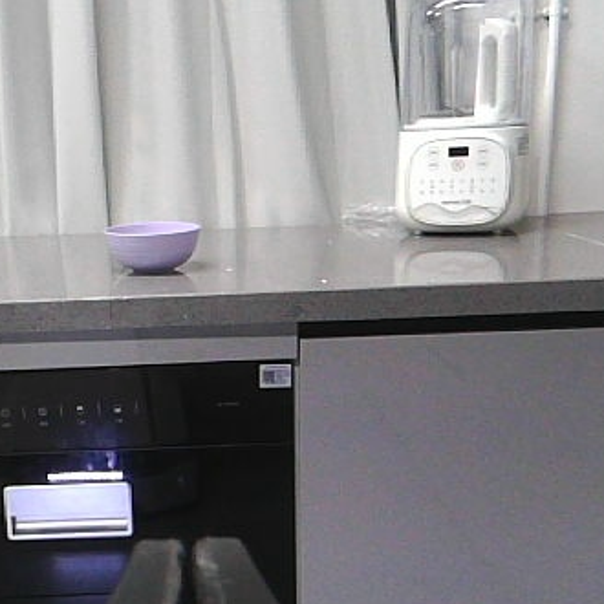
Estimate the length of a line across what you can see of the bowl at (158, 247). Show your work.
True span ≈ 11.1 cm
Edge pixels: (110, 247), (194, 247)
Span in the image = 194 - 110 = 84 px
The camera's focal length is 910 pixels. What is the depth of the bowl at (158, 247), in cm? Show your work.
Distance from the camera = focal length * true span / span in the image = 910 * 11.1 / 84 = 120.2 cm
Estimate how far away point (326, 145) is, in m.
1.658
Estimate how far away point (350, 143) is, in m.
1.657
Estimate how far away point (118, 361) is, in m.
1.108
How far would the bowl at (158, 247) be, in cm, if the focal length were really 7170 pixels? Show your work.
Distance from the camera = focal length * true span / span in the image = 7170 * 11.1 / 84 = 947.5 cm
